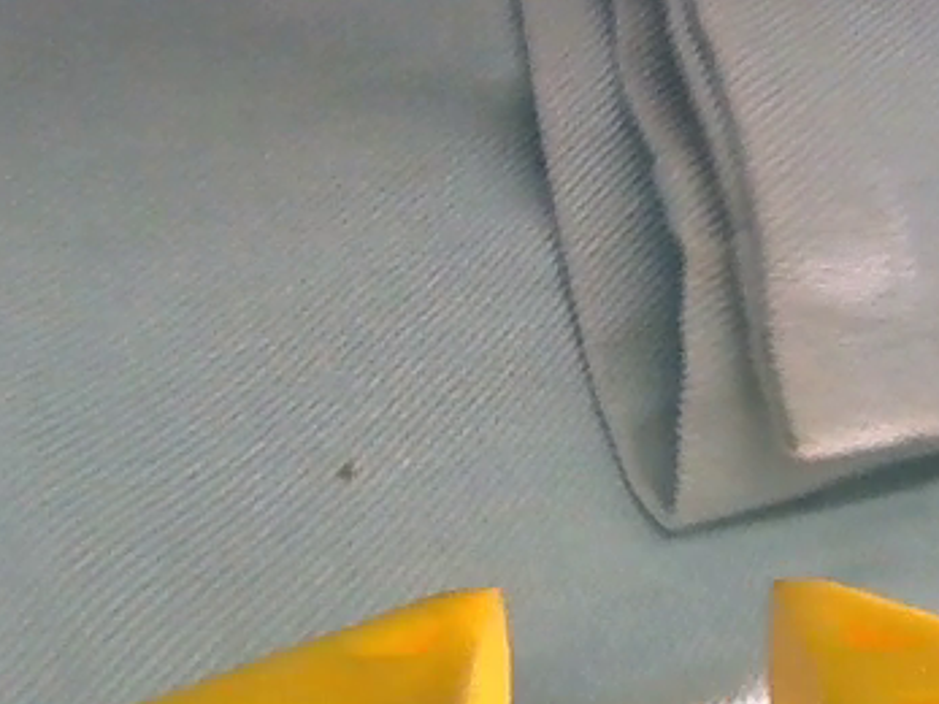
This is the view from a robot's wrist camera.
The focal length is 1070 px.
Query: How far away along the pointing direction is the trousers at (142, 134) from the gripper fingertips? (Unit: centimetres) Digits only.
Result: 6.0
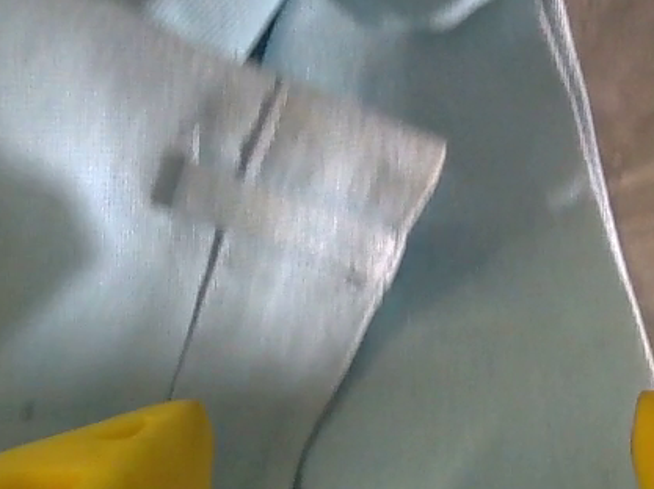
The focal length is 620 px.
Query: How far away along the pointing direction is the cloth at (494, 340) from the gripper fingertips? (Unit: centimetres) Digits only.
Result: 5.9
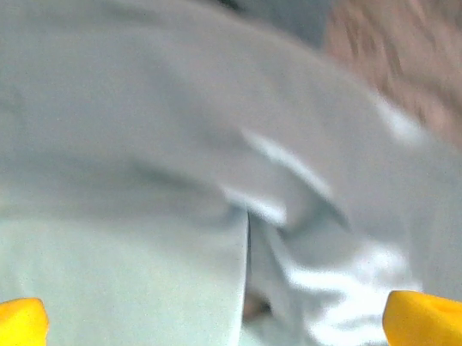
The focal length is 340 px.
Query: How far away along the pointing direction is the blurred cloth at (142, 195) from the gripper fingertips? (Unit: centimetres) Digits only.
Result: 17.5
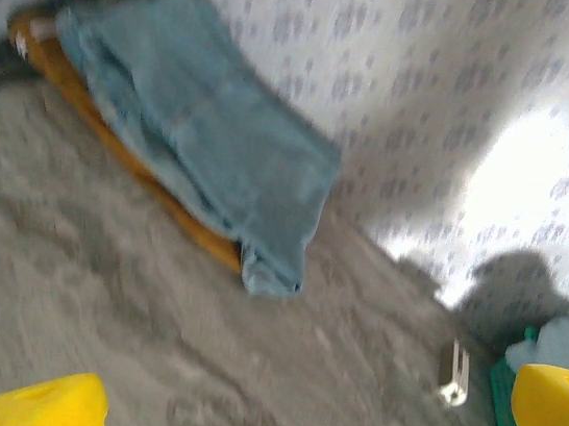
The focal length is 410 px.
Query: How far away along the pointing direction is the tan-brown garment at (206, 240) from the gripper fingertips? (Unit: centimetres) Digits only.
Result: 33.9
